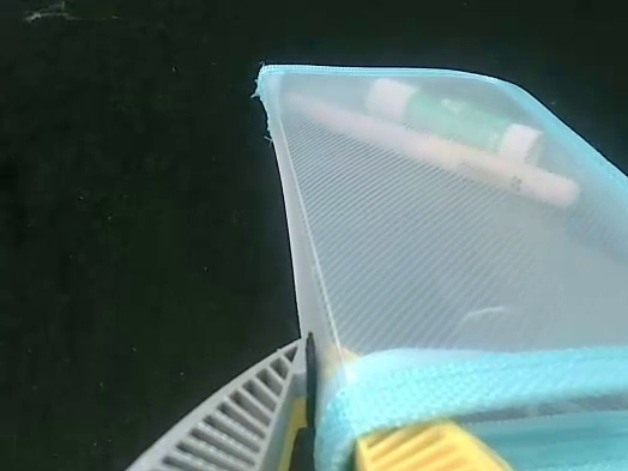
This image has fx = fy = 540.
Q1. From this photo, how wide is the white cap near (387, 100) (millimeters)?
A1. 18 mm

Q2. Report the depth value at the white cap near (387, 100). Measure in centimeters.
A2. 26.0 cm

